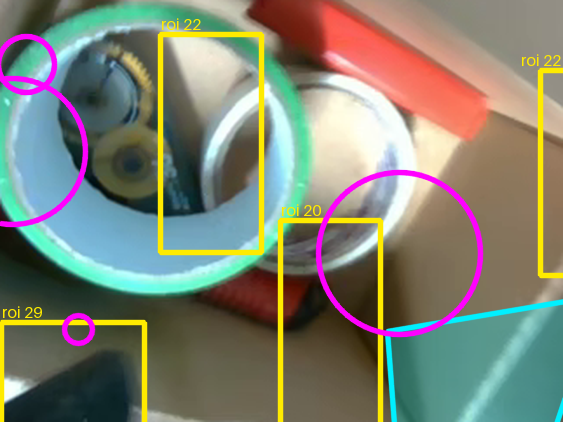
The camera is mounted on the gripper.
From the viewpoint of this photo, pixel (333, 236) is 273 mm away.
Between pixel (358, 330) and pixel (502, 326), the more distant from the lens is pixel (358, 330).
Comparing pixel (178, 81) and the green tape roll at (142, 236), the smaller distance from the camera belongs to the green tape roll at (142, 236).
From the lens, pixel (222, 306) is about 255 mm away.
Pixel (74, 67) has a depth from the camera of 215 mm.
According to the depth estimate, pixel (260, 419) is 201 mm from the camera.
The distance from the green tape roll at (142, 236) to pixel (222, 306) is 62 mm.
